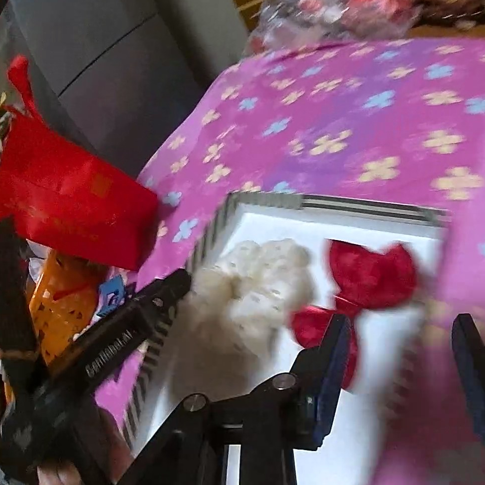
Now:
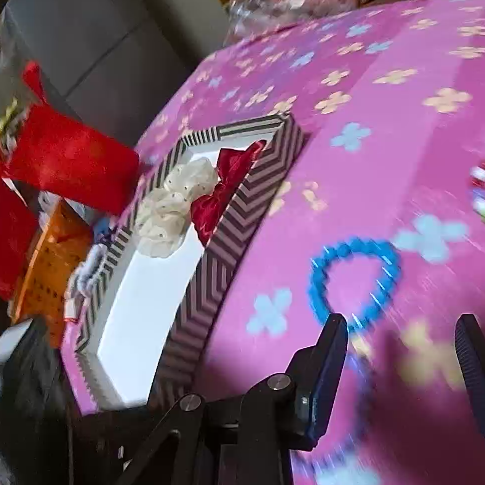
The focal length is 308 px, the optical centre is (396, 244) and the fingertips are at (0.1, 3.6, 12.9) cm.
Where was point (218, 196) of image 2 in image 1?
[347, 319]
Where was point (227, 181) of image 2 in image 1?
[359, 298]
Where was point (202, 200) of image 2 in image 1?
[311, 316]
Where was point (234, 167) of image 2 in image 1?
[368, 280]
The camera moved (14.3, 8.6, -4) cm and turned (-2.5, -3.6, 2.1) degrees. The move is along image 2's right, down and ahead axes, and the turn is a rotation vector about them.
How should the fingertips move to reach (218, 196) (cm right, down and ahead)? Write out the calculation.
In image 1: (347, 319)
Lens distortion: too large to triangulate
Estimated depth ≈ 24.8 cm
Right of the camera ≈ -16.4 cm
Down from the camera ≈ -4.4 cm
From the fingertips = (right, down, depth) - fingertips = (-16.4, -4.4, 24.8) - (0.1, 3.6, 12.9) = (-16.5, -8.0, 11.9) cm
Is that point where the fingertips would close? no
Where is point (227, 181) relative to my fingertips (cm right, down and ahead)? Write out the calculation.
In image 1: (359, 298)
Lens distortion: too large to triangulate
Estimated depth ≈ 25.1 cm
Right of the camera ≈ -15.7 cm
Down from the camera ≈ -5.9 cm
From the fingertips = (right, down, depth) - fingertips = (-15.7, -5.9, 25.1) - (0.1, 3.6, 12.9) = (-15.8, -9.5, 12.2) cm
Is that point where the fingertips would close? no
